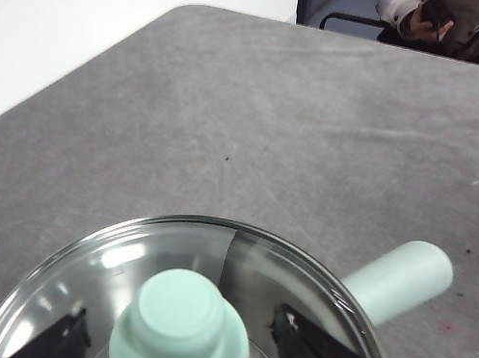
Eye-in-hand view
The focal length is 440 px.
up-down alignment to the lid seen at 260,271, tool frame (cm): 3.0 down
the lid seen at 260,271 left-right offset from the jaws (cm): 3.8 to the right
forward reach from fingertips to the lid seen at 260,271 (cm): 8.5
